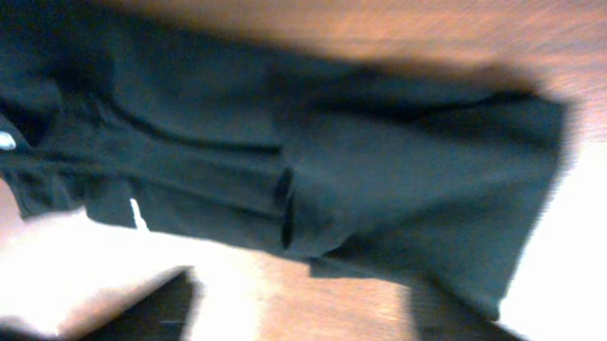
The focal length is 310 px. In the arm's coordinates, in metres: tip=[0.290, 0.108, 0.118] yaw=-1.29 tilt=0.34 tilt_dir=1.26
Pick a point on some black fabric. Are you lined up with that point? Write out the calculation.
Black fabric: pixel (325, 162)
Where the gripper would land: (347, 190)
Error right in the image ≈ -0.013 m
Error up in the image ≈ 0.016 m
Image right, in the arm's axes = (cos(yaw), sin(yaw)) = (cos(-1.29), sin(-1.29)) = (0.277, -0.961)
Image up, in the arm's axes = (-sin(yaw), cos(yaw)) = (0.961, 0.277)
Move = error right · image right + error up · image up = -0.013 · (0.277, -0.961) + 0.016 · (0.961, 0.277) = (0.012, 0.017) m
Goal = tip + move = (0.290, 0.108) + (0.012, 0.017) = (0.302, 0.125) m
Distance to move = √(0.012² + 0.017²) = 0.021 m
Lined up (within 0.02 m)? 0.021 ≥ 0.02, so no
